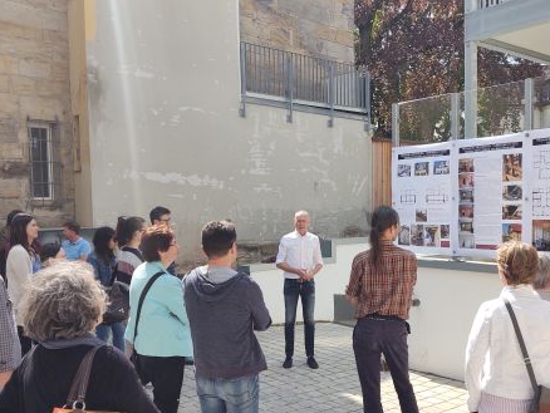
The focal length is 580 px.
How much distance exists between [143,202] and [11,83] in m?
2.83

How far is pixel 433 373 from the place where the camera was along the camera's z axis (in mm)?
6314

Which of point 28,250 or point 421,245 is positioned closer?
point 28,250

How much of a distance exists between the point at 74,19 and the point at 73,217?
3365 mm

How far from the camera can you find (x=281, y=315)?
32.0 feet

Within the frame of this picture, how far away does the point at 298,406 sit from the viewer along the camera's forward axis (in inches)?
213

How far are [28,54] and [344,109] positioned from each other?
6.89 metres

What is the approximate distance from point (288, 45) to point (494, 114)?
866 centimetres

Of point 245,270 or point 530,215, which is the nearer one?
point 530,215

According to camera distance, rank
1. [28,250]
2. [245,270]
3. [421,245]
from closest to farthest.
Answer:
[28,250]
[421,245]
[245,270]

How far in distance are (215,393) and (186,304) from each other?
1.70ft

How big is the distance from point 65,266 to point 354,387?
4324mm

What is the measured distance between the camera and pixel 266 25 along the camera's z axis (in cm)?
1361

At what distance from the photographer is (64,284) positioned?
7.13 ft

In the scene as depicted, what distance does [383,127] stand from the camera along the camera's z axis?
64.4 feet

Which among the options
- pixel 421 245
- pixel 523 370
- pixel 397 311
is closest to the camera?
pixel 523 370

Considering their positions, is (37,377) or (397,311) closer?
(37,377)

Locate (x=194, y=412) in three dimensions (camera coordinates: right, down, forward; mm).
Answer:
(-735, 1872, 5262)

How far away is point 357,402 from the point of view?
5.47 metres

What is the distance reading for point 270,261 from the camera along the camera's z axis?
11.4 m

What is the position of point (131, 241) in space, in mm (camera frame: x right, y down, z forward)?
(-1294, 319, 5306)

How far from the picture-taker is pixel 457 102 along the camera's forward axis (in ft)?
21.0

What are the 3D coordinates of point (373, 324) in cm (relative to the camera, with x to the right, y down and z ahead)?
(69, 83, 404)
